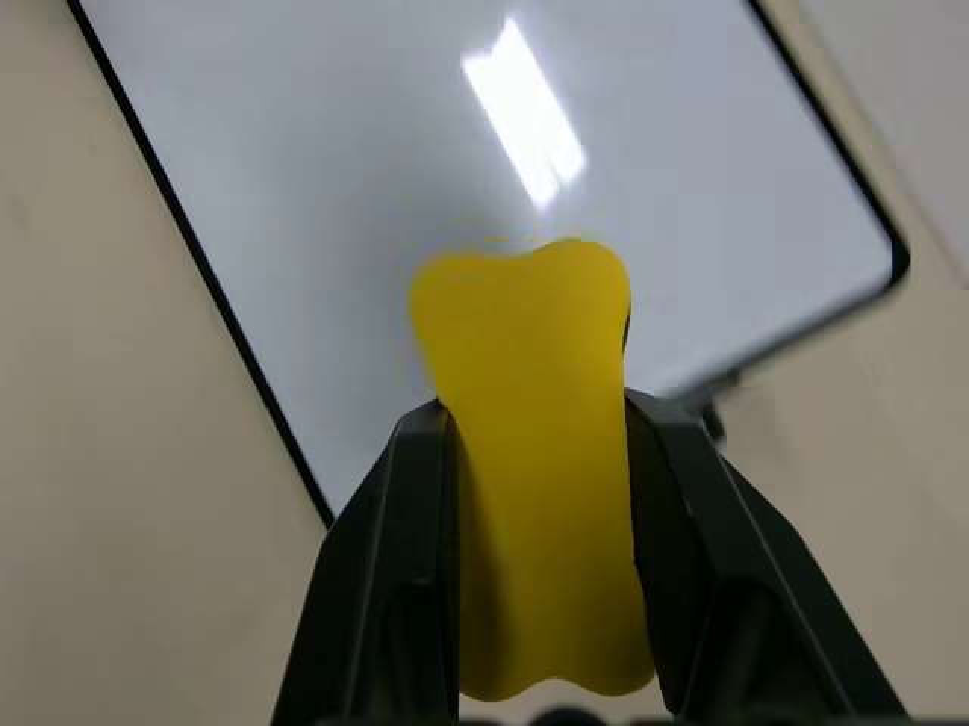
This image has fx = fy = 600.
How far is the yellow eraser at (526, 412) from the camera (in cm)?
8.5
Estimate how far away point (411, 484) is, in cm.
7.0
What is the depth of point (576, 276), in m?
0.090
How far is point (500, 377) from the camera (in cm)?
8.7
